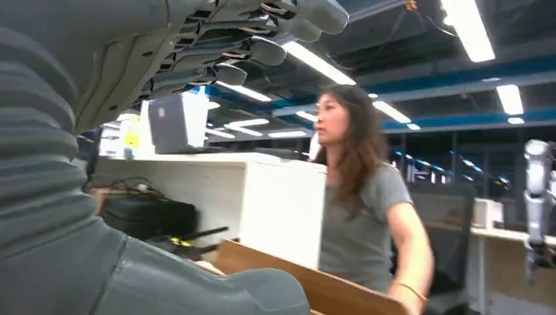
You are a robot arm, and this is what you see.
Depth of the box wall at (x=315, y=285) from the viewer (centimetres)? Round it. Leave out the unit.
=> 20
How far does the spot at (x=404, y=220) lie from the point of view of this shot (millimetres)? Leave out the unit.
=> 693
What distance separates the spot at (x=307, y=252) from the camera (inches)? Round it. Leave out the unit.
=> 22
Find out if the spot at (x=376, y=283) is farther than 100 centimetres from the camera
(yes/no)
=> No.
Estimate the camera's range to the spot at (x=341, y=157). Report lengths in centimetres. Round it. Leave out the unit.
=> 87
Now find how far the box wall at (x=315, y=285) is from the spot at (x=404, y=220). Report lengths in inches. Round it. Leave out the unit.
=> 22
